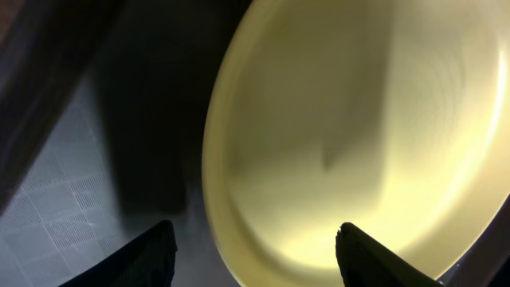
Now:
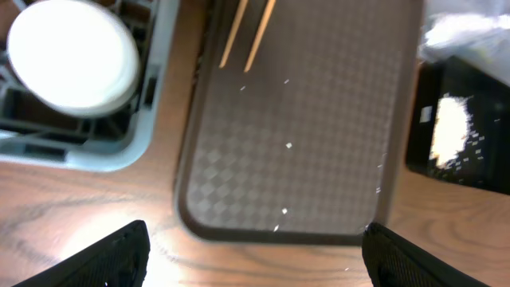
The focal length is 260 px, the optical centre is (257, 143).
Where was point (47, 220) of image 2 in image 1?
out of view
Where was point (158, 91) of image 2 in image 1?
out of view
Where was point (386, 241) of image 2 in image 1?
on the gripper
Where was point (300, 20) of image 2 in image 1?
out of view
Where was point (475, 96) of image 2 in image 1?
out of view
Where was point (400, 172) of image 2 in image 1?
out of view
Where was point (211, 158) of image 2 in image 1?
[90, 193]
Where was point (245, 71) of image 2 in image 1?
out of view
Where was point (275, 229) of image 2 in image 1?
out of view
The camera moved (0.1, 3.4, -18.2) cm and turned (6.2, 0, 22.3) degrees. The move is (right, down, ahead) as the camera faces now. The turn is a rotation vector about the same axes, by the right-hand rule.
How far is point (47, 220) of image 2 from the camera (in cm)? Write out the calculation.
Same point in image 1: out of view, so can't triangulate
Estimated depth ~ 21.8 cm
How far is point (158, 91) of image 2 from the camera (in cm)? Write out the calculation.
Same point in image 1: out of view, so can't triangulate
Estimated depth ~ 15.8 cm
